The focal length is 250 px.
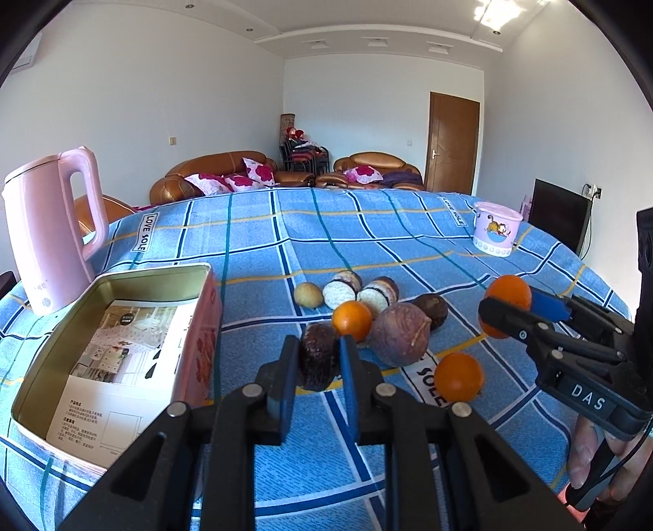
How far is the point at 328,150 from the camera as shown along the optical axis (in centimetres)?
400.0

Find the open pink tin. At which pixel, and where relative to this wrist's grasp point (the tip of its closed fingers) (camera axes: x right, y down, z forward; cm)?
[123,347], offset (-18.5, 3.0, 4.5)

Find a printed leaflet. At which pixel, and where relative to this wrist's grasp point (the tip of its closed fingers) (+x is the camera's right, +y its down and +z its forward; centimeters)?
[118,368], offset (-17.3, 4.2, 2.3)

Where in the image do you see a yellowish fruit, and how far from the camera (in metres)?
[308,295], 0.236 metres

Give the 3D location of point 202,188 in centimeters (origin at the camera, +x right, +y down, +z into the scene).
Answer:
(-108.5, -84.3, 202.6)

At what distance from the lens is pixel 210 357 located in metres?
0.18

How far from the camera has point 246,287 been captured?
27.0 centimetres

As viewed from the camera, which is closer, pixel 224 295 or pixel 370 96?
pixel 224 295

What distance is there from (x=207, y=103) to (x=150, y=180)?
1257mm

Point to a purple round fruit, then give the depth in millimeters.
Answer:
[400, 334], 160 millimeters

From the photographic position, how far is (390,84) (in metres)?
3.14

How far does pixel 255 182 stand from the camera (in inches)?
102.12

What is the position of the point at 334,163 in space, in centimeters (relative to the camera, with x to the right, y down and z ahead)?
(25.5, -188.6, 377.4)

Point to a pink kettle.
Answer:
(49, 229)

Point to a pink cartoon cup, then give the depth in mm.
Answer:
[496, 234], 364 mm

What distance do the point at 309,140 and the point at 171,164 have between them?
2.65m

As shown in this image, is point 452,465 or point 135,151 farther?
point 135,151

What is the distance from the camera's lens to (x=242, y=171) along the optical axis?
2.77m

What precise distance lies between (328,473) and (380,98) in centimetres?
462.6

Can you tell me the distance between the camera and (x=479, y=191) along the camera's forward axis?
3.46m

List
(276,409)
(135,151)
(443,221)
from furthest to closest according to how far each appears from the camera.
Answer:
(135,151) → (443,221) → (276,409)

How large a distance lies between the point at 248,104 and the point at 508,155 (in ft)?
12.61

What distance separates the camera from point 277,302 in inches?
9.88
